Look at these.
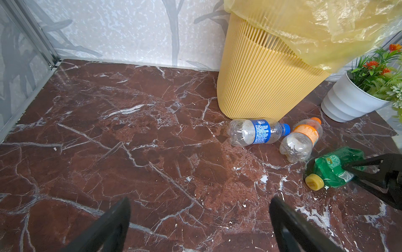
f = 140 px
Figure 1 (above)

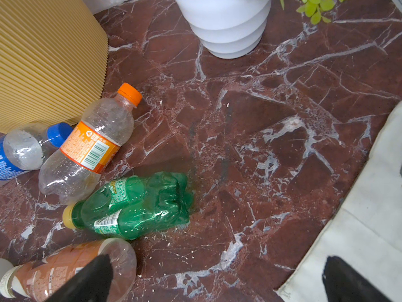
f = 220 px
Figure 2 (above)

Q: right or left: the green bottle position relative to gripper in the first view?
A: right
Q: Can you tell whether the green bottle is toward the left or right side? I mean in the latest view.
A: left
